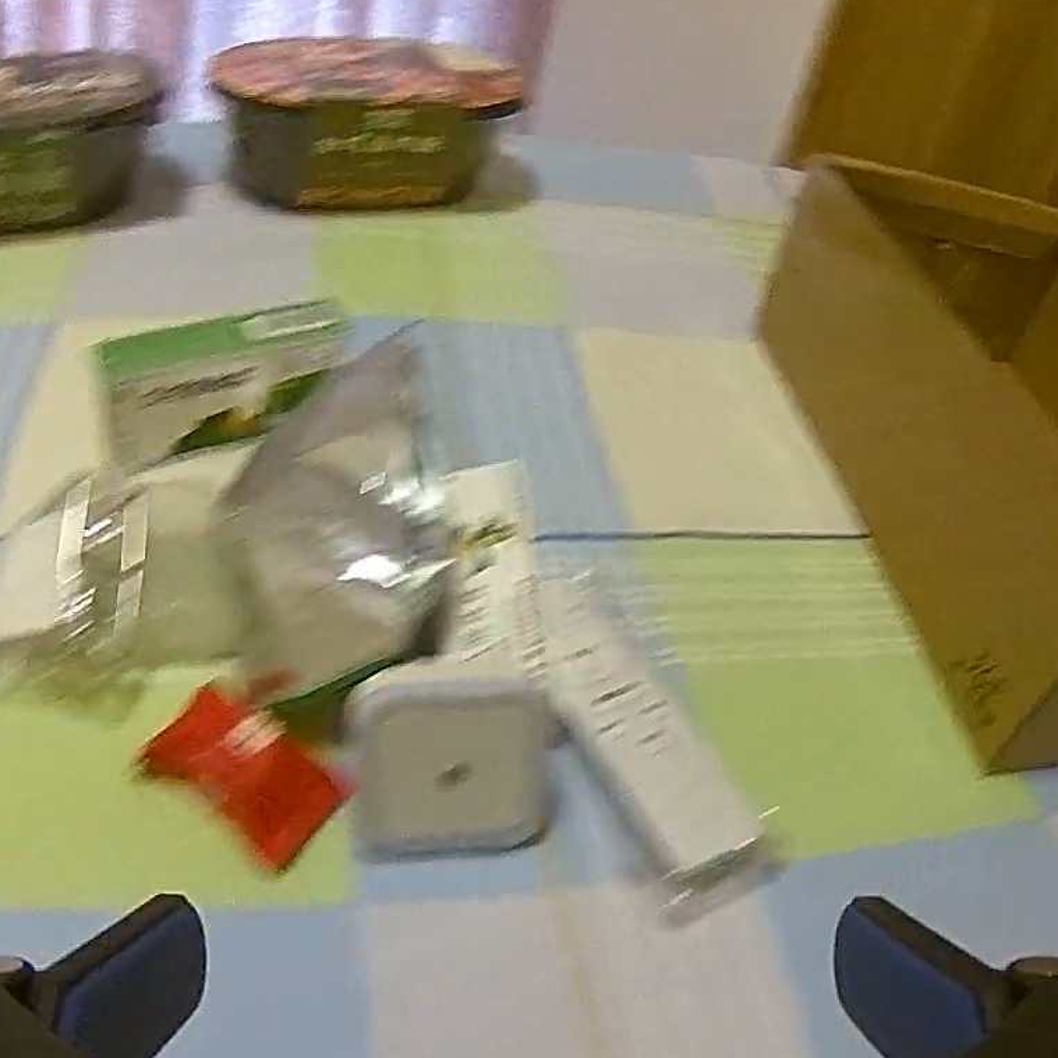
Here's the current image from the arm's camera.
[request] Across the image, toward the open cardboard box at (1032, 463), which way does the green-and-white box at (216, 381) need to go? Left or right?
[reply] right
[request] Quick check: is the red packet too wide for fingers that open to 80 millimeters?
[reply] No.
[request] If the small grey square container at (446, 770) stays put, which way does the long white tube box at (658, 728) go to reach it, right or left?
[reply] left
[request] The small grey square container at (446, 770): which way does the red packet have to move to get there, right or left?
[reply] right
